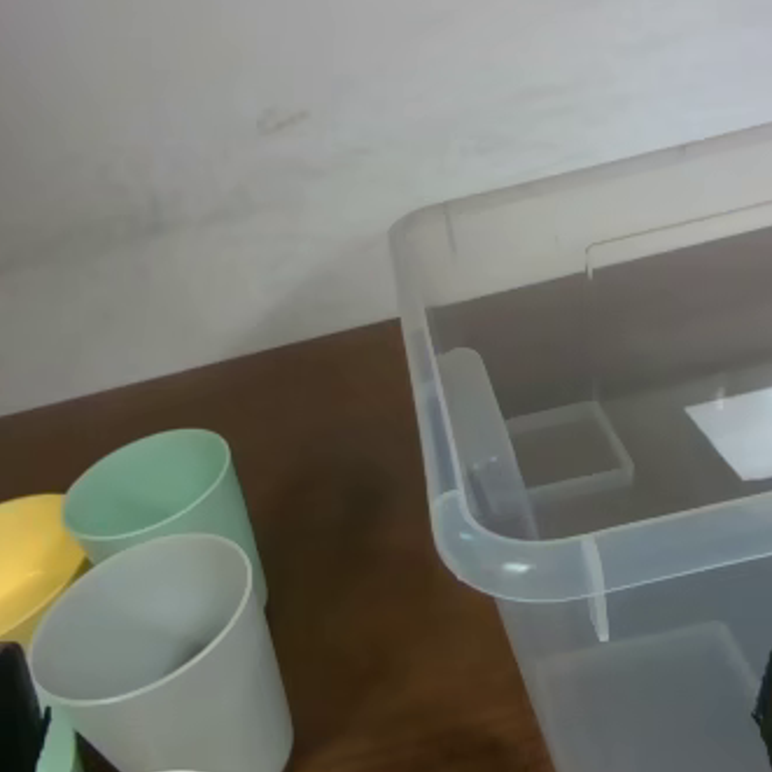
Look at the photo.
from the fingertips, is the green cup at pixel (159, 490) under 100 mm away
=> no
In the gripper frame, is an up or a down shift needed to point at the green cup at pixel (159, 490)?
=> down
